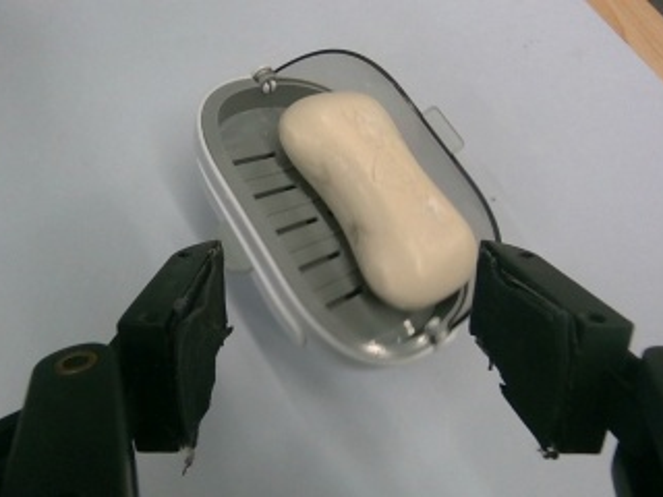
1. The dish seen at <289, 301> — depth?
[1] 34.0 cm
[2] 14.2 cm
[3] 9.2 cm
[4] 22.0 cm
2
2. What distance separates the pale soap seen at <376, 195> from the camera?
[1] 8.8 cm
[2] 16.0 cm
[3] 29.3 cm
2
3. Compare the depth of the spot at pixel <572, 201> and the spot at pixel <361, 154>. Which is farther?
[1] the spot at pixel <572, 201>
[2] the spot at pixel <361, 154>
1
4. Quick one: the spot at pixel <622, 361> or the spot at pixel <429, 96>, which is farther out from the camera?
[1] the spot at pixel <622, 361>
[2] the spot at pixel <429, 96>
2
5. Give me the depth of the spot at pixel <245, 475>.
[1] 35.7 cm
[2] 18.0 cm
[3] 70.9 cm
[4] 141.0 cm
2
6. Can you tell how far the spot at pixel <315, 177> is from the camera?
[1] 16.9 cm
[2] 28.3 cm
1
7. Find the distance between the spot at pixel <46, 104> and the camera.
[1] 22.1 cm
[2] 37.8 cm
1
8. how far the dish seen at <289, 301> from the spot at pixel <622, 361>
[1] 9.2 cm
[2] 4.9 cm
1
